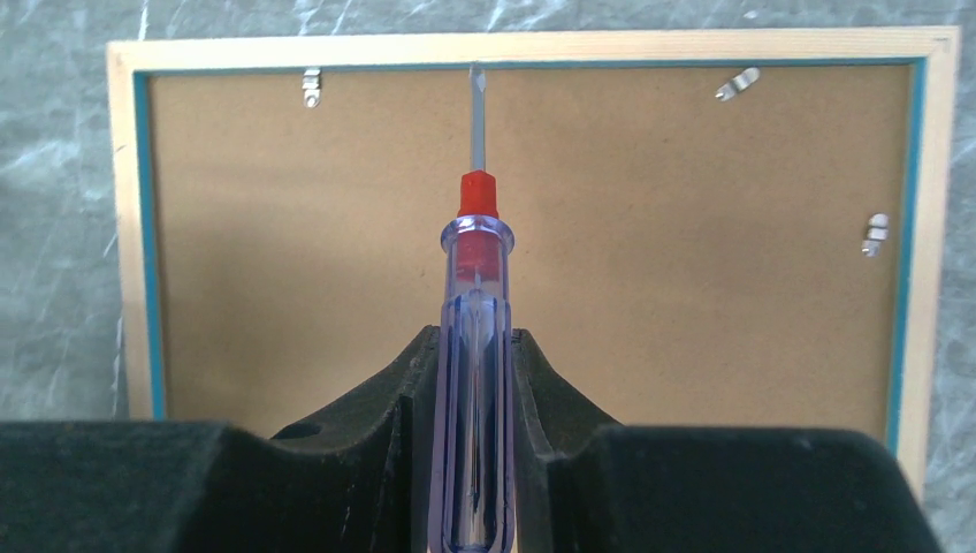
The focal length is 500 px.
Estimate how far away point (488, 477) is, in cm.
11.1
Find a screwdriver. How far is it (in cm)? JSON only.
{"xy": [472, 475], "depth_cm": 11.1}
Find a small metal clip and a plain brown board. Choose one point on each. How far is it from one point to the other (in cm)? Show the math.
Small metal clip: pixel (747, 77), depth ≈ 26.5 cm
Plain brown board: pixel (702, 300), depth ≈ 27.7 cm
Gap in the image plane ≈ 12.1 cm
Depth gap = 27.7 - 26.5 = 1.2 cm
Total distance = √(gap in the image plane² + depth gap²) = √(12.1² + 1.2²) = 12.2 cm
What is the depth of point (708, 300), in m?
0.277
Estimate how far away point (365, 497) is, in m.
0.064
